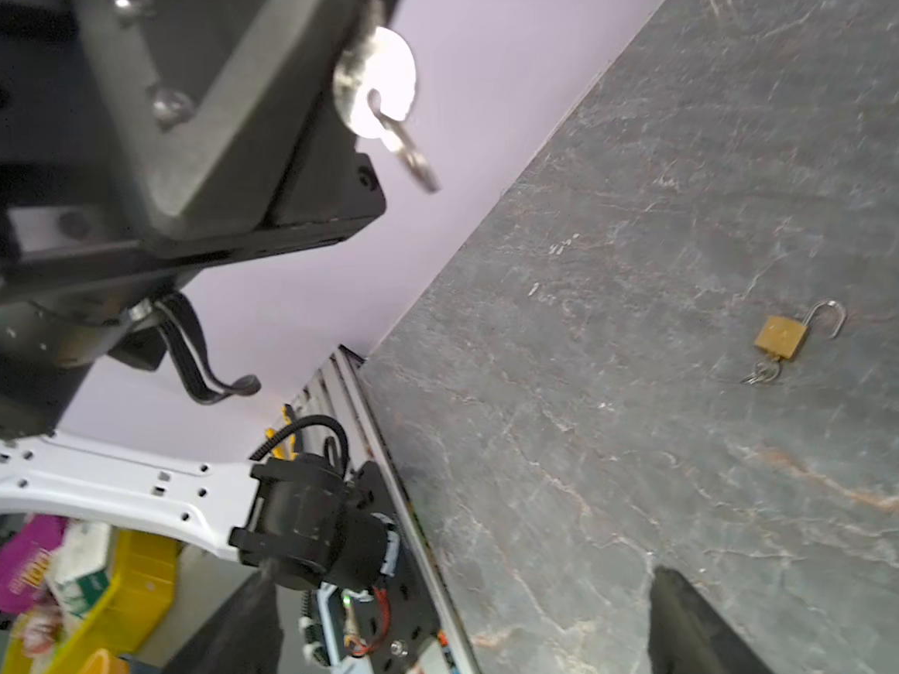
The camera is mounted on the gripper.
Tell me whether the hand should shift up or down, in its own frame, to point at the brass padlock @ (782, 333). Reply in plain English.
In the end effector's frame, the vertical direction toward the brass padlock @ (782, 333) is down.
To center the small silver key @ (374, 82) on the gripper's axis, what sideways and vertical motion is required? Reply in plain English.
The gripper should go 0.6 inches left and 3.1 inches up.
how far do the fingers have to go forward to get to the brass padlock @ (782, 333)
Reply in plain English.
About 9.6 inches along the axis.
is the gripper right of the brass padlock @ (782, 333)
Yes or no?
No.
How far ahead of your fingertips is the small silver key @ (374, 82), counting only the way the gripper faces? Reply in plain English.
Looks like 1.6 inches.
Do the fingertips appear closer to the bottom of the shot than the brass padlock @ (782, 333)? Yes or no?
Yes.
